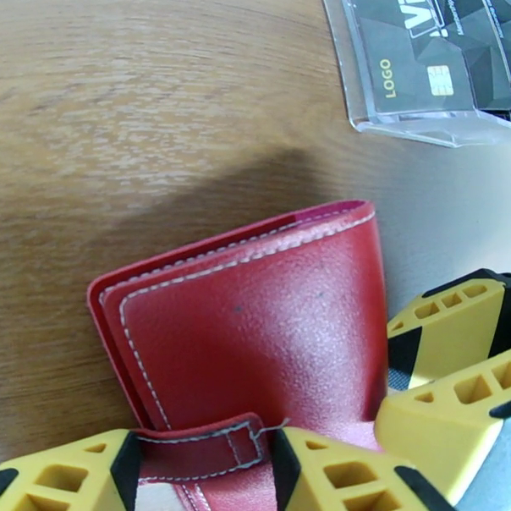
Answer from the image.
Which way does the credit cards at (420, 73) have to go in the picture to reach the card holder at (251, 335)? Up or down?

down

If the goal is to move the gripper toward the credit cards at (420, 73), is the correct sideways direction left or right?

right

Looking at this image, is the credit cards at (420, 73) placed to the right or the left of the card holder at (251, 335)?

right

